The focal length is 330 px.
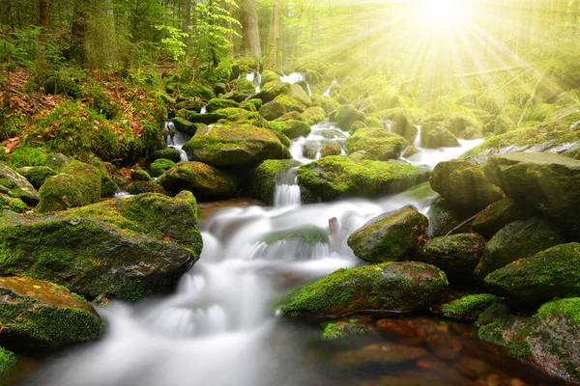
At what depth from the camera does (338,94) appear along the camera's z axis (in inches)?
747

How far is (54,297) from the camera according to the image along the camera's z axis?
11.1ft

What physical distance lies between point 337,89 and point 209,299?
1766 cm

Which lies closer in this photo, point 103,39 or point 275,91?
point 103,39

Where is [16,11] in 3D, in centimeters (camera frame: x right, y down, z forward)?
(-961, -641, 1176)

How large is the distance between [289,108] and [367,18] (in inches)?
684

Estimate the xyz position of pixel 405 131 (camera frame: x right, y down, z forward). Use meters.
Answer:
(4.37, -2.32, 12.66)

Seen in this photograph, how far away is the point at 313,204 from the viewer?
25.3ft

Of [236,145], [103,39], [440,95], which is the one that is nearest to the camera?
[236,145]

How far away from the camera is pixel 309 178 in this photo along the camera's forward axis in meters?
7.71

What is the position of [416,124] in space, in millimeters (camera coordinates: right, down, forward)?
(5473, -2999, 14500)

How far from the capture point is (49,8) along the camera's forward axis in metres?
12.9

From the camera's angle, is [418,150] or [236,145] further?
[418,150]

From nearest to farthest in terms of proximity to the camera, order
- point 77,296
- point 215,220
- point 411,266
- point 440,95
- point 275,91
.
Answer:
point 77,296 < point 411,266 < point 215,220 < point 275,91 < point 440,95

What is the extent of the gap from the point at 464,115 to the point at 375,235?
36.5 ft

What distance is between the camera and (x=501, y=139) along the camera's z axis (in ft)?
23.4

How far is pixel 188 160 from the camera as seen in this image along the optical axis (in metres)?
9.27

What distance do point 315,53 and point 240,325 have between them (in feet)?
81.9

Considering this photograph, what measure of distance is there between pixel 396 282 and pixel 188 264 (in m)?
2.86

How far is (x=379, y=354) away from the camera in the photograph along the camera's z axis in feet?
11.7

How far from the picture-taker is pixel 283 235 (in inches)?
248

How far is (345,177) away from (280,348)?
4.51m

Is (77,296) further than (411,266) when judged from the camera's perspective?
No
